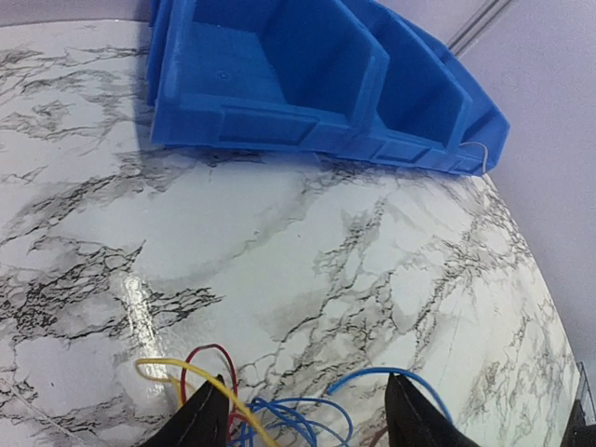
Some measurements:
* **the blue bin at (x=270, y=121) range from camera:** 20.0 cm
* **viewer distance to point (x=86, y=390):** 11.8 cm
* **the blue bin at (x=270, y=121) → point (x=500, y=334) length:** 34.0 cm
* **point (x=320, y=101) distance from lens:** 25.4 cm
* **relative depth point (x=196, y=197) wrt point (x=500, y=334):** -10.4 cm
